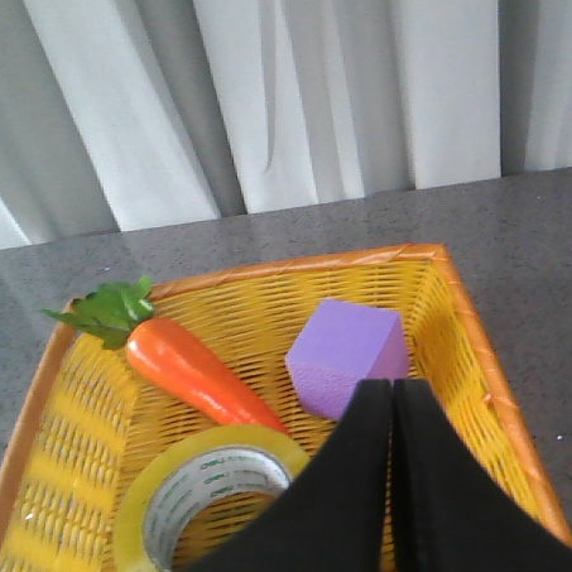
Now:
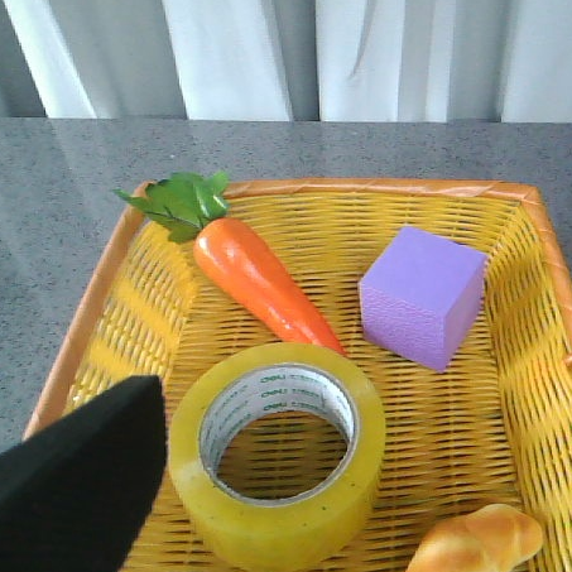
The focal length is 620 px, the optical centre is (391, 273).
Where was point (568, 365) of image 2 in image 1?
[488, 403]
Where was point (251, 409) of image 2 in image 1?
[198, 497]
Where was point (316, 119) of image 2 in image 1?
[243, 212]
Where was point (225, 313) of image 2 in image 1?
[167, 410]
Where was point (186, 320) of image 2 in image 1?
[129, 422]
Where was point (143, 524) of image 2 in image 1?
on the gripper
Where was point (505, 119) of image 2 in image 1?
[419, 186]
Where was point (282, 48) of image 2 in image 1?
[200, 154]
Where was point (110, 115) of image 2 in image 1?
[44, 240]
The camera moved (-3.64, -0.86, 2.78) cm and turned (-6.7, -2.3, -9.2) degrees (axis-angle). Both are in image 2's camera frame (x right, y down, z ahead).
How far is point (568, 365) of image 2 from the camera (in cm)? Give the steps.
Same point in image 1: (488, 403)
Lens distortion: small
Corrected for the turn = (488, 403) rotated by (6.7, 2.3, 9.2) degrees = (495, 345)
Parallax in x = 495 − 568 = -73 px
Pixels from centre = 495 − 391 = 104 px
Depth = (focal length × move right − pixels from centre × move ahead) / parallax = (620 × (-3.64) − 104 × 2.78) / (-73) = (-2256.8 − 289.12) / (-73) = -2545.92 / (-73) = 34.9 cm
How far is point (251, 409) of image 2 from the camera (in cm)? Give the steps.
Same point in image 1: (198, 497)
Lens distortion: small
Corrected for the turn = (198, 497) rotated by (6.7, 2.3, 9.2) degrees = (204, 386)
Parallax in x = 204 − 251 = -47 px
Pixels from centre = 204 − 391 = -187 px
Depth = (focal length × move right − pixels from centre × move ahead) / parallax = (620 × (-3.64) − (-187) × 2.78) / (-47) = (-2256.8 − (-519.86)) / (-47) = -1736.94 / (-47) = 37.0 cm
